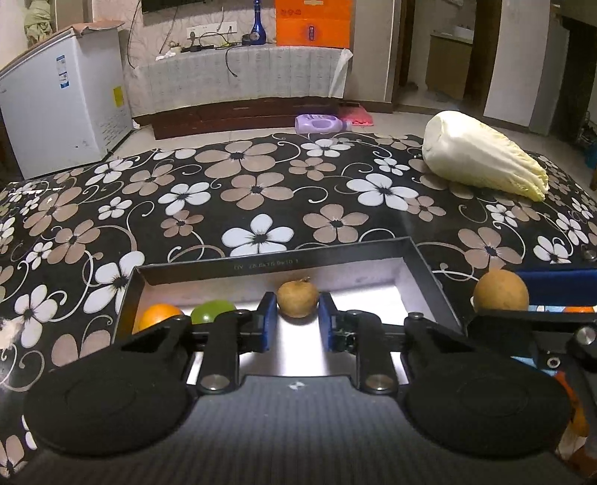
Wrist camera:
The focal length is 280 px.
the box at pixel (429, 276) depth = 14.6 cm
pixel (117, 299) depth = 17.8 cm
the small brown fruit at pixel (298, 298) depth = 15.6 cm
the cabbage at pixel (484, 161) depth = 26.2 cm
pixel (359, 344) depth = 8.0 cm
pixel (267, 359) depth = 15.0 cm
